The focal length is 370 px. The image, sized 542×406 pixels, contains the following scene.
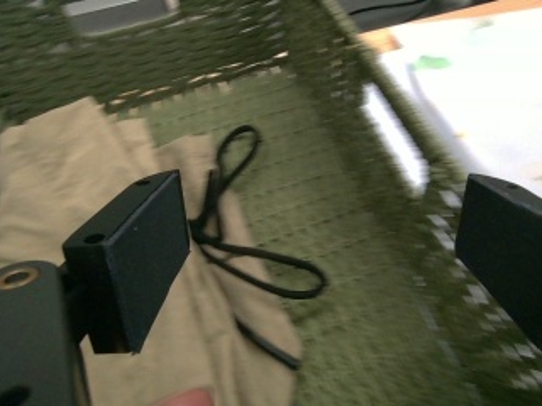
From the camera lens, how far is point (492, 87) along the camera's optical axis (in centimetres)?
33.7

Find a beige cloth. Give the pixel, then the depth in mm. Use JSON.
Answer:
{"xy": [48, 170], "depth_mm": 232}

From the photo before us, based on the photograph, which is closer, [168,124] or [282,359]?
[282,359]

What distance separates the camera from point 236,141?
0.322m

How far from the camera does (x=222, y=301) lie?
0.206m

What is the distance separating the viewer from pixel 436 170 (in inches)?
6.62

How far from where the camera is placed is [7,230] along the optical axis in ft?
0.740

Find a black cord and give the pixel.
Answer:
(231,246)

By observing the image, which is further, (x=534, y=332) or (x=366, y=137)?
(x=366, y=137)

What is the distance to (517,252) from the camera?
0.265 ft

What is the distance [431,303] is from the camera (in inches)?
9.06

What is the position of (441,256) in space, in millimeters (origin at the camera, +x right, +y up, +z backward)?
(95, -30, -197)

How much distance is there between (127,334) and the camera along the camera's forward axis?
78 millimetres

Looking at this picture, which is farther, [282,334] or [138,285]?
[282,334]

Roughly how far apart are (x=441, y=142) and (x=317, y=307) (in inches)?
5.23

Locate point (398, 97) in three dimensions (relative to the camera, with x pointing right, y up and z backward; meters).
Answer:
(0.067, 0.055, -0.187)

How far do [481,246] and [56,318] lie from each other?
0.315 ft

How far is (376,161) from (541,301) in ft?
0.580

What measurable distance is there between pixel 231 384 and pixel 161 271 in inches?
4.42
